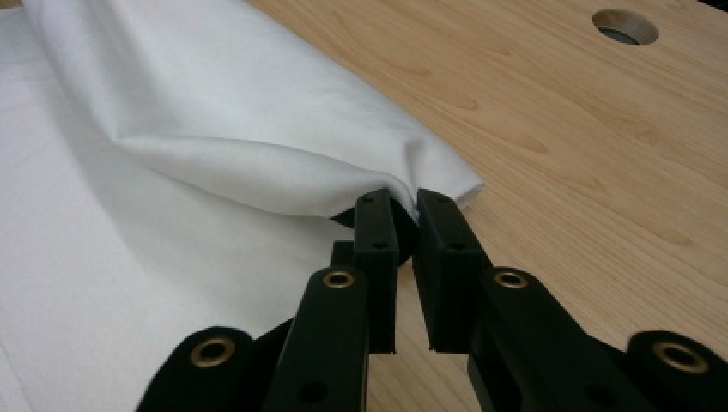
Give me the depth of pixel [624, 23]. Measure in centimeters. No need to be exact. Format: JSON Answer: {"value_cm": 30}
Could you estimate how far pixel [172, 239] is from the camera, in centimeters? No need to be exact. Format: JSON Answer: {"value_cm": 18}
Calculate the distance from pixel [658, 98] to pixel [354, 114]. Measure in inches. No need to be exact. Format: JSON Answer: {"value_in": 9}
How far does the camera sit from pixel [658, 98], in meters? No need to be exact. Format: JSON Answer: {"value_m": 0.25}
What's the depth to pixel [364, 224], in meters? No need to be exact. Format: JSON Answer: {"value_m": 0.09}
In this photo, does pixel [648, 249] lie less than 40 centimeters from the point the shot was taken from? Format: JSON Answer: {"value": true}
